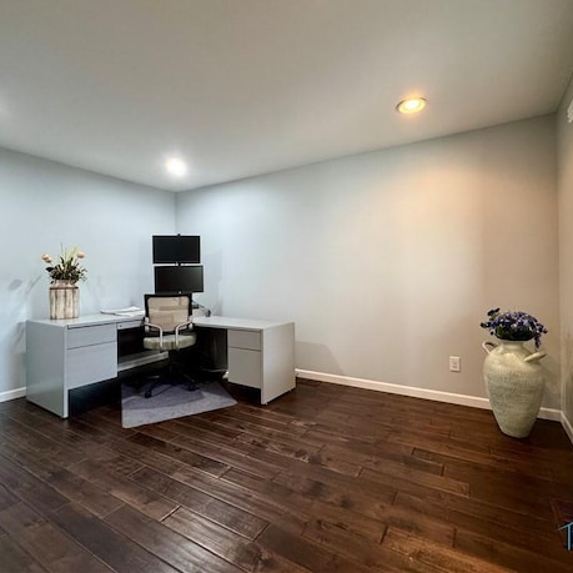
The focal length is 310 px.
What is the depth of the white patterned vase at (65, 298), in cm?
297.9
